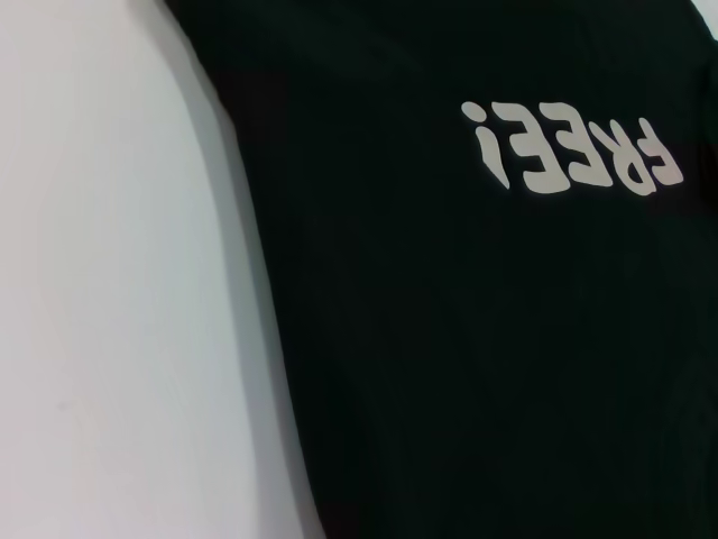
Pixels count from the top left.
Prompt: Which is at a greater distance from the camera, pixel (421, 128) or pixel (347, 231)?
A) pixel (421, 128)
B) pixel (347, 231)
Response: A)

Prompt: I'd like the distance from the camera to pixel (564, 130).
A) 10.5 cm
B) 37.0 cm
C) 19.7 cm
Response: B)

Prompt: Compare pixel (530, 167) with pixel (572, 61): which one is closer to the camera?
A) pixel (530, 167)
B) pixel (572, 61)
Response: A)

Prompt: Tell me how far into the scene pixel (696, 87) sits, measured from the camera.
A) 25.2 cm
B) 49.0 cm
Response: B)

Prompt: What distance is pixel (39, 420) from the camera at?
A) 8.6 cm
B) 4.3 cm
C) 17.2 cm
D) 34.2 cm
Response: C)

